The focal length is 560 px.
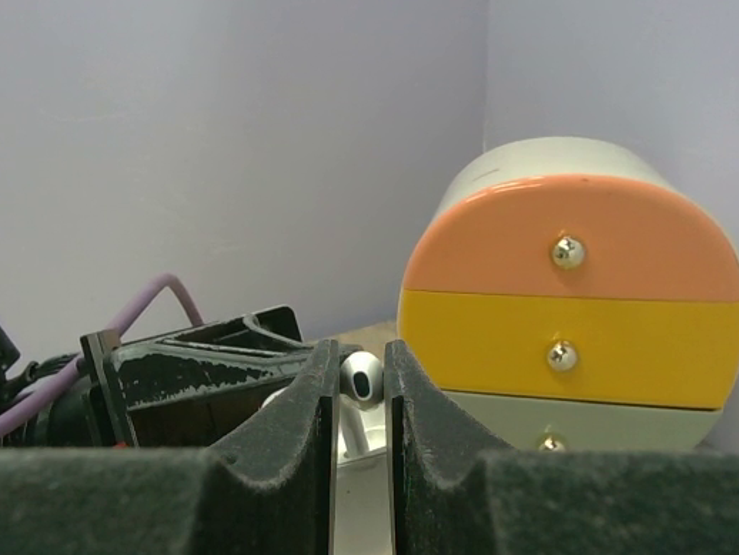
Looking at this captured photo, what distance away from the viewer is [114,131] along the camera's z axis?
0.573 meters

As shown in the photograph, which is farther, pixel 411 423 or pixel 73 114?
pixel 73 114

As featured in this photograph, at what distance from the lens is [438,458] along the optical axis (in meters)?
0.072

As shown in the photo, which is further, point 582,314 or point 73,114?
point 73,114

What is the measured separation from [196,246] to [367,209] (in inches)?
8.40

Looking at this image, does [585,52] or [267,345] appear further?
[585,52]

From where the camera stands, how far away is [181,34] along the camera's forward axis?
56.8cm

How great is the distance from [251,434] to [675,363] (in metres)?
0.359

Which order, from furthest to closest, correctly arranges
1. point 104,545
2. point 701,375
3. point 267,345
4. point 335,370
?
point 701,375 → point 267,345 → point 335,370 → point 104,545

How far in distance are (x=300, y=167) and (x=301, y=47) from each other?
0.130m

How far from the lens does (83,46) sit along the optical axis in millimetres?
538

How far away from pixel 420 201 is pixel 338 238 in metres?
0.119

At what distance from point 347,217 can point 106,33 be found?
1.057ft

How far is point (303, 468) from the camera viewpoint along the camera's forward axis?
2.63 inches

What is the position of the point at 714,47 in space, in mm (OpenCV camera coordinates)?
(266, -177, 433)

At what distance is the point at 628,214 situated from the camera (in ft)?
1.120

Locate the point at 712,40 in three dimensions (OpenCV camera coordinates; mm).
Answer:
(265, -183, 433)

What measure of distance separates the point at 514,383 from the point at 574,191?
14.1cm

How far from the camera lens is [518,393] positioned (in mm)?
401

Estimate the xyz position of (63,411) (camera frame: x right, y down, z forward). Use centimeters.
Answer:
(-11.9, 5.2, 21.5)

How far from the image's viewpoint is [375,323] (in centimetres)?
76.7

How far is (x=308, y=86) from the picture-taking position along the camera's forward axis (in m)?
0.633

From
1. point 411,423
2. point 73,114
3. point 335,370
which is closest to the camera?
point 411,423
